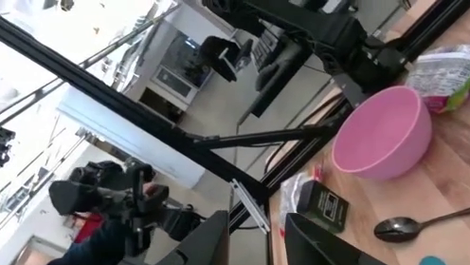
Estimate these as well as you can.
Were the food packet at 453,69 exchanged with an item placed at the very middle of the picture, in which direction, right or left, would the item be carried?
Right

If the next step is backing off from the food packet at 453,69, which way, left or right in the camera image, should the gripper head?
Left

